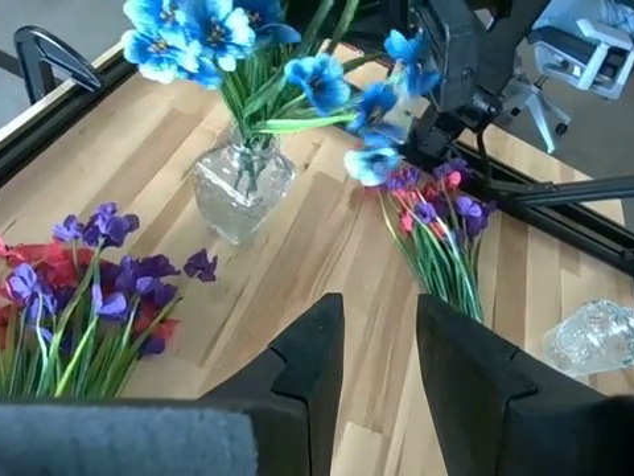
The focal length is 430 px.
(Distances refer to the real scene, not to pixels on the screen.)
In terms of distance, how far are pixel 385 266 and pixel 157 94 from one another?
1.082ft

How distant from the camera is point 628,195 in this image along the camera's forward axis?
0.499 meters

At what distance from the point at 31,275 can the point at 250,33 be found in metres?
0.243

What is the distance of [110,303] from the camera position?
1.032 ft

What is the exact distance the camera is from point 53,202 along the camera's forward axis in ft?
1.323

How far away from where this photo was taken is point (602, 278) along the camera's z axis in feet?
1.848

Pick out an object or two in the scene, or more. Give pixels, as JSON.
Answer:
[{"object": "blossoms", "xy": [370, 158]}]

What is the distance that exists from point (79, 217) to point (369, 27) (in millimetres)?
306

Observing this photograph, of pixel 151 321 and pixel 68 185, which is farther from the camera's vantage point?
pixel 68 185

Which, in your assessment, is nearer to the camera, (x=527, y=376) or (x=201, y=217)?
(x=527, y=376)

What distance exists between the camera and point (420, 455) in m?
0.371

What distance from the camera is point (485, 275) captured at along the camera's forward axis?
19.92 inches

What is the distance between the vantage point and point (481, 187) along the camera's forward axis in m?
0.559

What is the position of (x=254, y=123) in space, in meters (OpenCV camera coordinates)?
(-0.041, -0.076, 0.288)

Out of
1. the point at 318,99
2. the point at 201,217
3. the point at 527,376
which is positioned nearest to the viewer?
the point at 527,376

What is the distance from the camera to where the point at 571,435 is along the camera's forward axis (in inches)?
1.75

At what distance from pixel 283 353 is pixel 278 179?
1.005 feet

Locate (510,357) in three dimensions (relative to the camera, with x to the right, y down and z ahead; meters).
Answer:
(0.032, 0.020, 0.069)
